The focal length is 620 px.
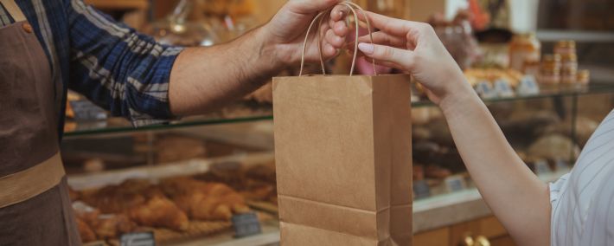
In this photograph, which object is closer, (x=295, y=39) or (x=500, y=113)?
(x=295, y=39)

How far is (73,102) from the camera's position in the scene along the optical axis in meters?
1.72

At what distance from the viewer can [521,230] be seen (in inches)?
45.8

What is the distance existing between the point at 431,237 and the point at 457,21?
108cm

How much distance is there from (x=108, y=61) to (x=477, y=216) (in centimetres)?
136

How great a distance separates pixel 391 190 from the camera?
3.45 feet

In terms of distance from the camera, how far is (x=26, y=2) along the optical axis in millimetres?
1288

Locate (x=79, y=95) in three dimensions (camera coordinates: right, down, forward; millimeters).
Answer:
(-664, -80, 1812)

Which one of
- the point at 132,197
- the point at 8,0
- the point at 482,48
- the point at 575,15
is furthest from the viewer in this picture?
the point at 575,15

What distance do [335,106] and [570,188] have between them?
0.46m

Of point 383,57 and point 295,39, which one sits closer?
point 383,57

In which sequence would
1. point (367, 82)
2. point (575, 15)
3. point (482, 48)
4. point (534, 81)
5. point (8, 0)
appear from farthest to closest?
1. point (575, 15)
2. point (482, 48)
3. point (534, 81)
4. point (8, 0)
5. point (367, 82)

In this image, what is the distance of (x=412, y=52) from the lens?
1.03 m

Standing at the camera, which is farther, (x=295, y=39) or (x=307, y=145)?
(x=295, y=39)

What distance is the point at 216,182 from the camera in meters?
2.21

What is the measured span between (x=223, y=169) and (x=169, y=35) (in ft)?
2.01

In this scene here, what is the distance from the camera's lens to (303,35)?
1310 millimetres

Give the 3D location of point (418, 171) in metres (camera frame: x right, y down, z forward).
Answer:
(0.43, 0.18, 2.35)

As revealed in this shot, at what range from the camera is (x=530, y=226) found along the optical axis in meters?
1.16

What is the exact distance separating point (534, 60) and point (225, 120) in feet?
5.85

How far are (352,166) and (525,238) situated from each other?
0.40 metres

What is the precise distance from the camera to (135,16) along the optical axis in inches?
159

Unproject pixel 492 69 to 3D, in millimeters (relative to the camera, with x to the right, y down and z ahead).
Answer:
(810, -232, 2703)
